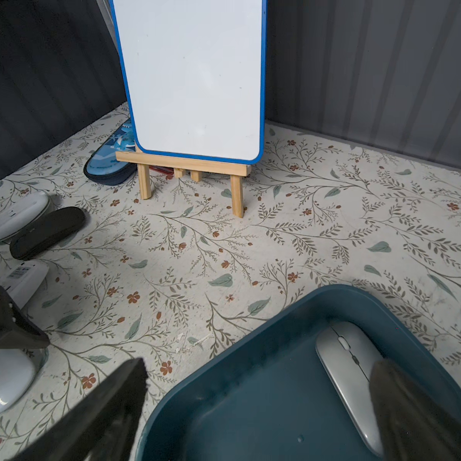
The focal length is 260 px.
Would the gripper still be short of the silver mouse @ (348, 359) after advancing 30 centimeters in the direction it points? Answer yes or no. no
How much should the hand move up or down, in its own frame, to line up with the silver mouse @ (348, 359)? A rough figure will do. You'd move 14 centimeters down.
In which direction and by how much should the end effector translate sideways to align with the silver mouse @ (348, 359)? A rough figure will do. My estimate is 9 centimeters to the right.
